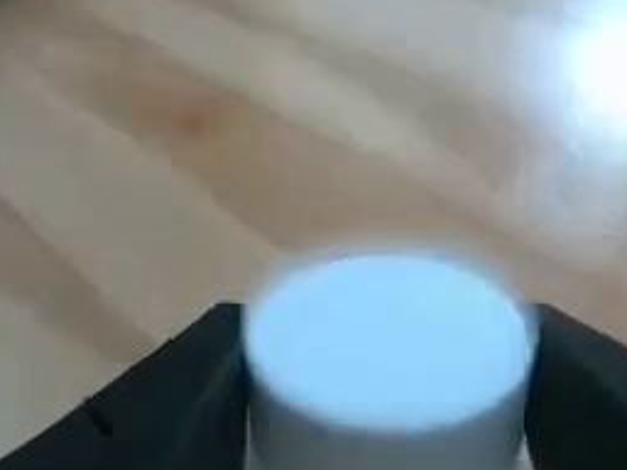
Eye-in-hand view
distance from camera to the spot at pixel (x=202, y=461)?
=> About 80 millimetres.
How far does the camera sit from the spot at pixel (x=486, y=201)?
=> About 197 millimetres.
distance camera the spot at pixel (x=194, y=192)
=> About 217 millimetres.
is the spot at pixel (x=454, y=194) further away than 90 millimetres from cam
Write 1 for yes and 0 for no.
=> 1
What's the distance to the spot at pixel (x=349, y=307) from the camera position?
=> About 99 millimetres.
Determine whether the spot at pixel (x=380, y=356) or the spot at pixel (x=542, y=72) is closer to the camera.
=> The spot at pixel (x=380, y=356).
